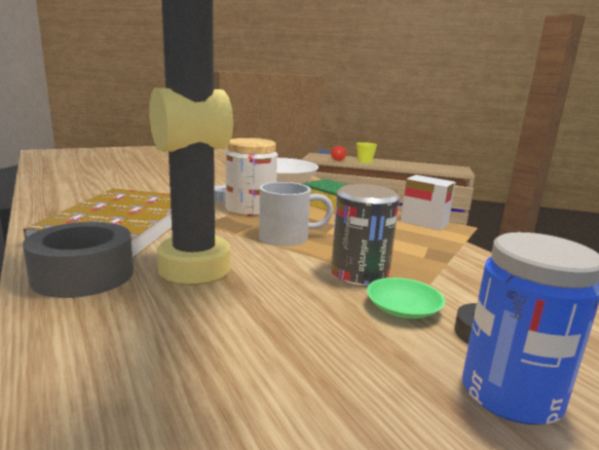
Which is at a greater distance from the camera, the jar located at <532, 325> or the box located at <428, 202>?
Answer: The box.
If I'm looking through this camera, how far away is the can located at <363, 234>?
Answer: 20.2 inches.
Could you estimate how far the spot at <240, 128> is from the camera?
Answer: 80.4 inches.
I need to know which of the spot at <21, 164> and the spot at <170, 18> is farther from the camera.
Answer: The spot at <21, 164>.
